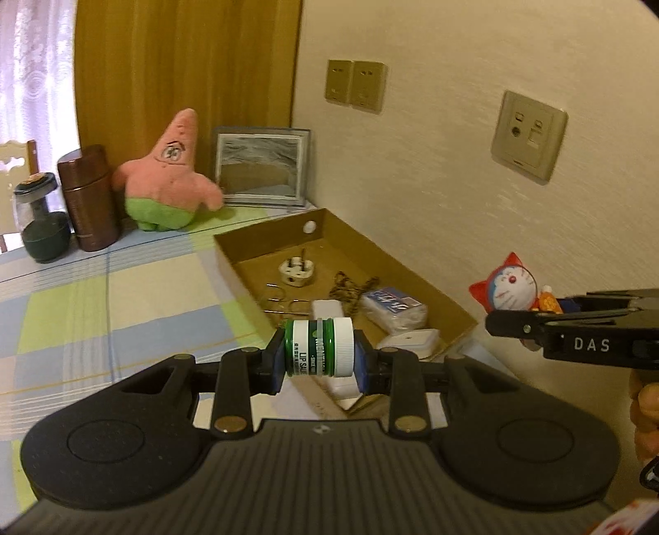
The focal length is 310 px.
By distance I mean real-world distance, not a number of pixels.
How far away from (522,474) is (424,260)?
45.2 cm

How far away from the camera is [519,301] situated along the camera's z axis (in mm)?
180

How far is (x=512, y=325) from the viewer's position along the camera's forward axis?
0.559 ft

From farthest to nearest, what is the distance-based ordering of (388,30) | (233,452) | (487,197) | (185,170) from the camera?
(185,170)
(388,30)
(487,197)
(233,452)

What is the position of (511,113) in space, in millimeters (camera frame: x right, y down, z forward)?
(220, -171, 277)

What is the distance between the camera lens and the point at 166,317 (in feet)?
1.29

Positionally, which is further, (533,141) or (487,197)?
(487,197)

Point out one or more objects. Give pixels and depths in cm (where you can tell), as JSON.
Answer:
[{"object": "white tissue pack", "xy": [393, 309], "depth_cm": 37.4}, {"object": "pink star plush", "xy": [173, 177], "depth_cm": 51.2}, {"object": "lip balm jar", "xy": [319, 348], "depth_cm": 13.2}, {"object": "white switch block", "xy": [408, 344]}]

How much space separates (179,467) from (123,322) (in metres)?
0.42

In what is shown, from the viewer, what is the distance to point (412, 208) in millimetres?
464

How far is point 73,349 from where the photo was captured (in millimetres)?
313

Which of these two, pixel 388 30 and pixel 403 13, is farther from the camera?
pixel 388 30

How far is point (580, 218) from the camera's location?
0.24m

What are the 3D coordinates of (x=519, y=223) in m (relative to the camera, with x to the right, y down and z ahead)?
(0.240, -0.045, 0.315)

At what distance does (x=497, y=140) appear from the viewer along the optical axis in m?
0.31

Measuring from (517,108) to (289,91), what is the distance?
54.4 centimetres

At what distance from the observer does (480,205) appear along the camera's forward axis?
0.36 m

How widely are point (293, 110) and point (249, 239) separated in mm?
389
